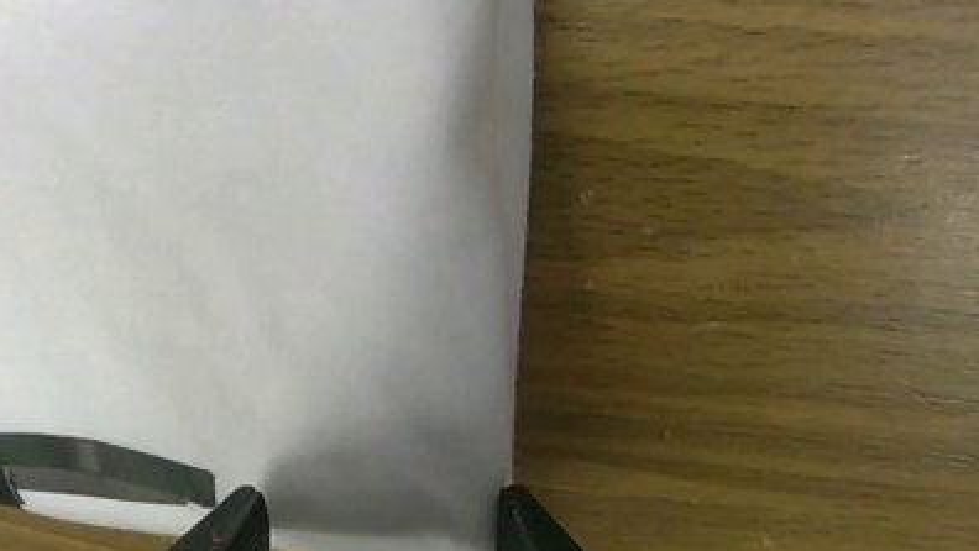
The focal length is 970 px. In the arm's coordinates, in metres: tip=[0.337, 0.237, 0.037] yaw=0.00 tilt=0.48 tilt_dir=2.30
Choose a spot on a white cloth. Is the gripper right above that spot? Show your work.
White cloth: at (90, 109)
Going straight down, the gripper lands at: (382, 501)
Error right in the picture ≈ -0.044 m
Error up in the picture ≈ 0.056 m
Picture right, in the arm's axes = (cos(yaw), sin(yaw)) = (cos(0.00), sin(0.00)) = (1.000, 0.000)
Picture up, in the arm's axes = (-sin(yaw), cos(yaw)) = (0.000, 1.000)
Move = error right · picture right + error up · picture up = -0.044 · (1.000, 0.000) + 0.056 · (0.000, 1.000) = (-0.044, 0.056) m
Target = tip + move = (0.337, 0.237) + (-0.044, 0.056) = (0.293, 0.293) m
Distance to move = √((-0.044)² + 0.056²) = 0.071 m
Lined up (within 0.02 m)? 0.071 ≥ 0.02, so no
